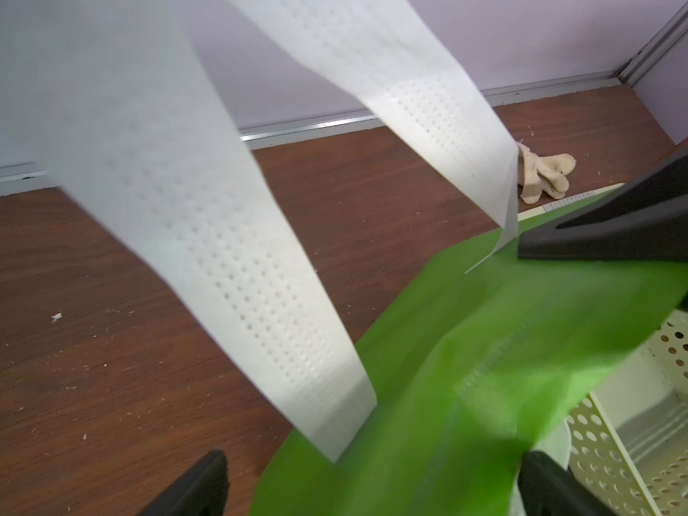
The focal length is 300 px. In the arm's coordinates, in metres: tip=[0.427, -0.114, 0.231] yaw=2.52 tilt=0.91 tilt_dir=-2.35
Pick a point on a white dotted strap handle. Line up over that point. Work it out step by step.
White dotted strap handle: at (217, 253)
Spot straight below the gripper: (326, 439)
Offset right in the picture ~ -0.040 m
Offset up in the picture ~ 0.037 m
Picture right, in the arm's axes = (cos(yaw), sin(yaw)) = (cos(2.52), sin(2.52)) = (-0.813, 0.582)
Picture up, in the arm's axes = (-sin(yaw), cos(yaw)) = (-0.582, -0.813)
Move = offset right * picture right + offset up * picture up = -0.040 * (-0.813, 0.582) + 0.037 * (-0.582, -0.813) = (0.011, -0.053) m
Goal = tip + move = (0.427, -0.114) + (0.011, -0.053) = (0.438, -0.167) m
Length of the move = sqrt(0.011**2 + (-0.053)**2) = 0.054 m
Lined up before the move (within 0.02 m)? 0.054 >= 0.02, so no
